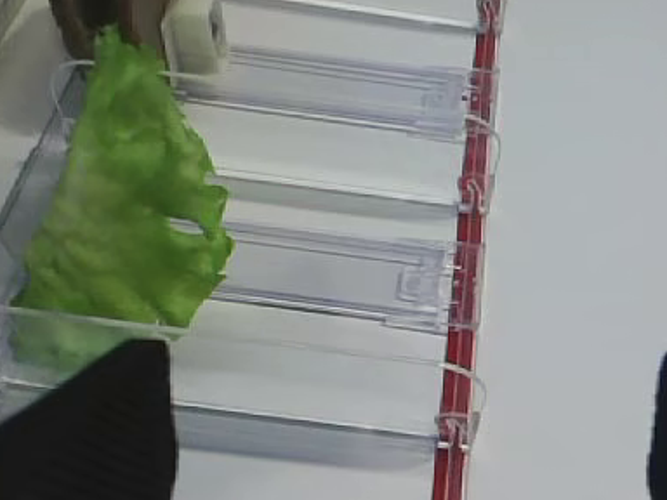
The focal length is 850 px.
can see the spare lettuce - yes
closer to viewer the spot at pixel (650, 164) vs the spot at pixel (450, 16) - the spot at pixel (650, 164)
